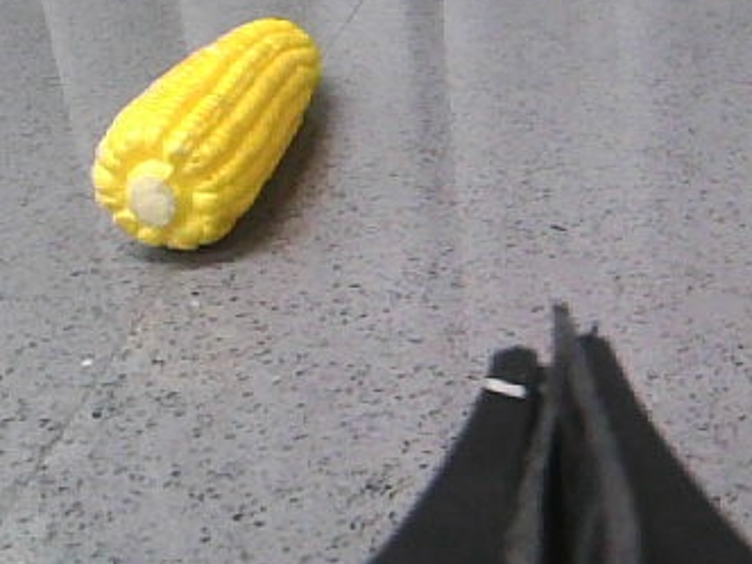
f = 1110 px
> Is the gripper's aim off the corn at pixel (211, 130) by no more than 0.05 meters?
Nope
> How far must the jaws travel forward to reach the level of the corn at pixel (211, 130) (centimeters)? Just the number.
23.8
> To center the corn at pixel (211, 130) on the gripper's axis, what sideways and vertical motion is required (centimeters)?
11.0 left; 5.8 down
